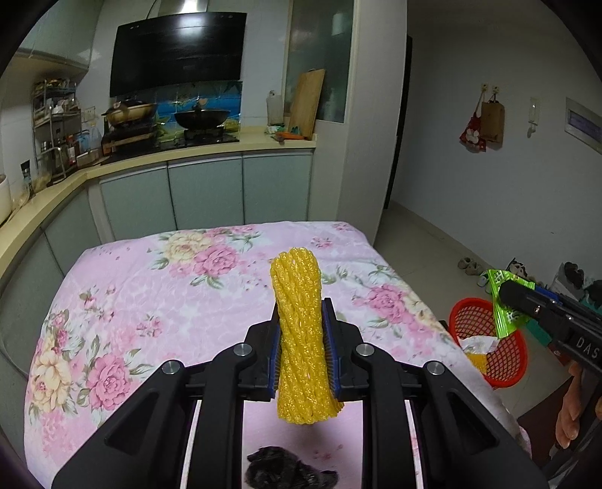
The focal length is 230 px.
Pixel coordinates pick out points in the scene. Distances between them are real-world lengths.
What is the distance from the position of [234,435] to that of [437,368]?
66 mm

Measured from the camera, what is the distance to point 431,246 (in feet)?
6.094

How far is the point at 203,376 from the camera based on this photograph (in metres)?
0.066

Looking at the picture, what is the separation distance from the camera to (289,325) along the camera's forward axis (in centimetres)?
9.5

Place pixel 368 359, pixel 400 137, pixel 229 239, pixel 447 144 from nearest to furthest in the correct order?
1. pixel 368 359
2. pixel 229 239
3. pixel 447 144
4. pixel 400 137

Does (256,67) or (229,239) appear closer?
(229,239)

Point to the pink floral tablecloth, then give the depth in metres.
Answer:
(151, 301), 0.294 metres

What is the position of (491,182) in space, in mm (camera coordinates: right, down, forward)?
(1577, -552, 1366)

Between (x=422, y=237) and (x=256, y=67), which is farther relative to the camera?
(x=422, y=237)

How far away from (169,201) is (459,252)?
2.285 metres

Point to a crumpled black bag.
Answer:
(290,470)

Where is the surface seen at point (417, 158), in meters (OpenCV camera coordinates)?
(1.190, -0.935, 2.018)

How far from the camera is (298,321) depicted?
0.313 feet

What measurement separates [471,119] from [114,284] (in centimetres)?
230.8

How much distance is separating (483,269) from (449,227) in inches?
22.00

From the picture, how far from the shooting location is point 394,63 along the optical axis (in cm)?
75.5

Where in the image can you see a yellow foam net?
(299, 339)

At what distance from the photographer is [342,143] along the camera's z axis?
37.31 inches

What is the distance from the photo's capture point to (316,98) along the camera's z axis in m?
0.999

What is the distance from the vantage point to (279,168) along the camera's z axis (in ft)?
3.733
